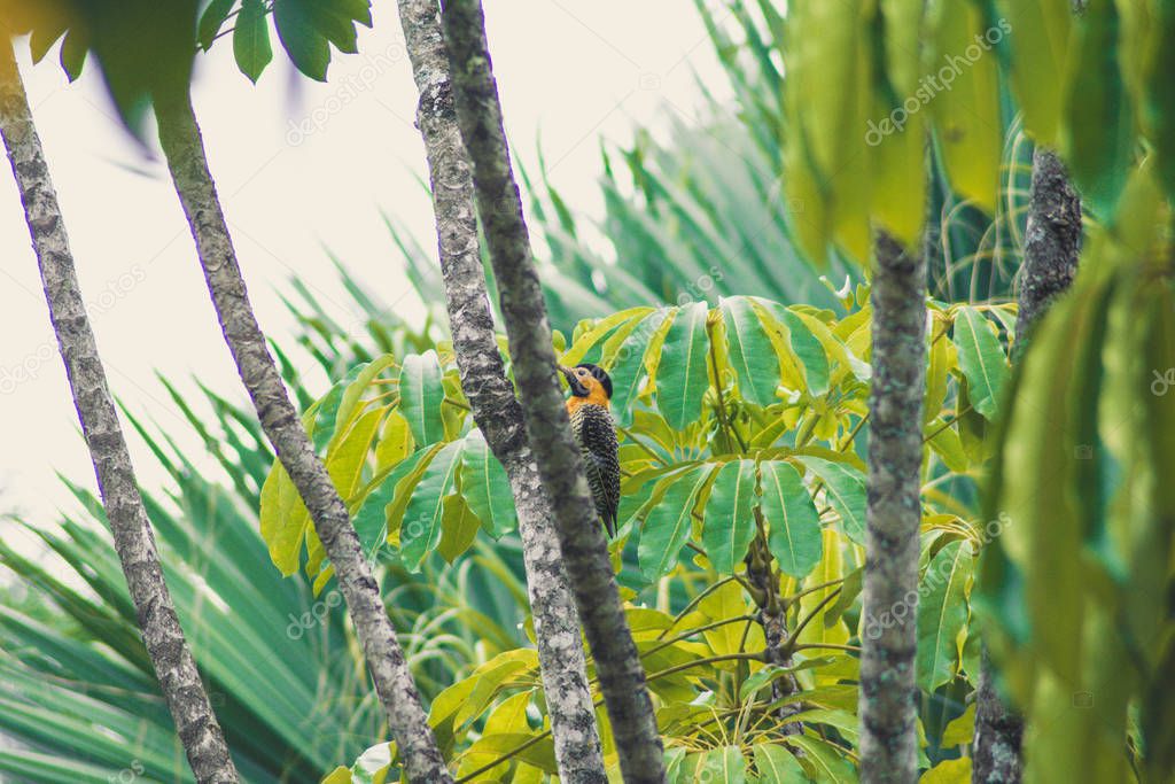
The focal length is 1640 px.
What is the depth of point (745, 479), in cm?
241.4
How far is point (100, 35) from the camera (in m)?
1.127
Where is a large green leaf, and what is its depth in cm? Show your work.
Location: (942, 614)
Edge pixels: (930, 690), (956, 540)
Size in the image = sqrt((956 - 930)^2 + (690 - 540)^2) = 152 px
Real size: about 22.0 cm
Distance = focal length * real size / size in the image = 1640 * 22.0 / 152 = 237.4 cm
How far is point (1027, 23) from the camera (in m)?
1.293
